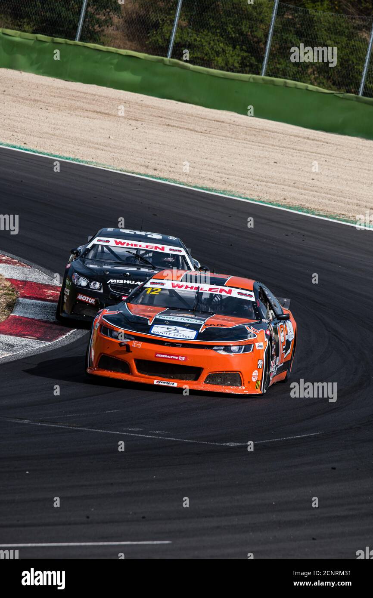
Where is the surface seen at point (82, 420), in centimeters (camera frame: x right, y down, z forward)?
(-84, 98, 745)

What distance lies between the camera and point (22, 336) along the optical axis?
10.5 meters

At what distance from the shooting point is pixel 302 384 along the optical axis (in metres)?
9.73

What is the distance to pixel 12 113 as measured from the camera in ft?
85.4

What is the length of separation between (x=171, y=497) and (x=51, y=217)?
39.7 feet

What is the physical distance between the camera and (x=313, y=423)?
26.7 feet

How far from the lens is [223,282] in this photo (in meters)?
10.1

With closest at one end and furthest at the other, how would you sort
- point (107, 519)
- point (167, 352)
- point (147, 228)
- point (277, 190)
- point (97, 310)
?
1. point (107, 519)
2. point (167, 352)
3. point (97, 310)
4. point (147, 228)
5. point (277, 190)

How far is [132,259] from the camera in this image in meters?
12.4

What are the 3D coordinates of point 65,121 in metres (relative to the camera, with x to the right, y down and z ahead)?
(-3.39, -4.96, 25.77)

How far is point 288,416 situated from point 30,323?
4064mm

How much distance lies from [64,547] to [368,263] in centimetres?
1253

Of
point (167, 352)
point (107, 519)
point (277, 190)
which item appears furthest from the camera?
point (277, 190)

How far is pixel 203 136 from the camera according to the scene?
25703 millimetres

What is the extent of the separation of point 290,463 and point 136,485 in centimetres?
136

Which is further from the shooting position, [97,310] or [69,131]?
[69,131]

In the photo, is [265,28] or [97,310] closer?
[97,310]

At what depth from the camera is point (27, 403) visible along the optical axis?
7824mm

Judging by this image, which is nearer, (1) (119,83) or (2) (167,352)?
(2) (167,352)

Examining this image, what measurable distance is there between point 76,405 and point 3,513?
257cm

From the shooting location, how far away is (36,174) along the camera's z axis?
2045 centimetres

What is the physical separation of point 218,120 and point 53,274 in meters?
14.0
